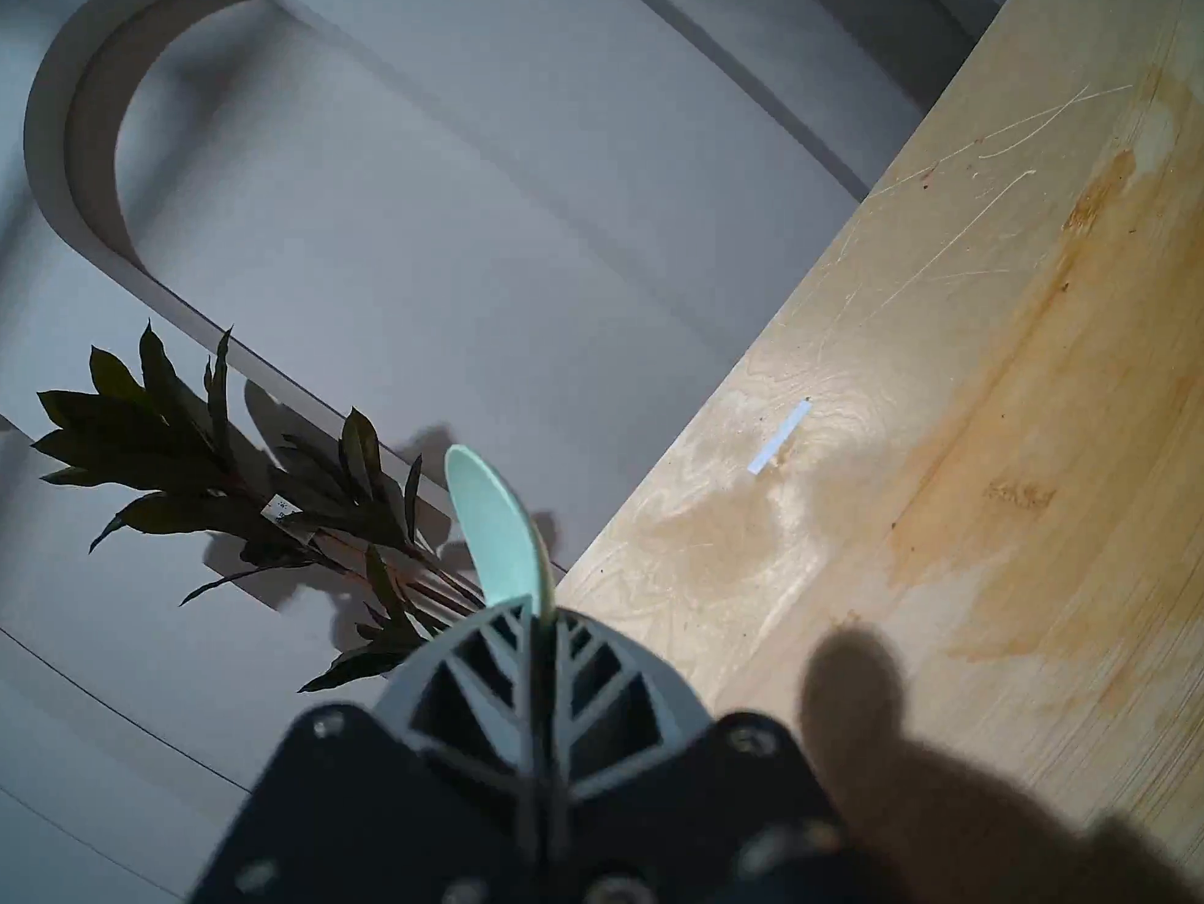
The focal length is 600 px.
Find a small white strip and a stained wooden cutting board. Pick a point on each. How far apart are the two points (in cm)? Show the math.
Small white strip: pixel (796, 417), depth ≈ 28.6 cm
Stained wooden cutting board: pixel (1024, 581), depth ≈ 12.6 cm
Difference in the image plane ≈ 4.7 cm
Depth difference = 28.6 − 12.6 = 16.0 cm
Total distance = √(difference in the image plane² + depth difference²) = √(4.7² + 16.0²) = 16.7 cm
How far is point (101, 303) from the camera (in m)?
1.34
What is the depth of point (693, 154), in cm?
140.1
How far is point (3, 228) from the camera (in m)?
1.27
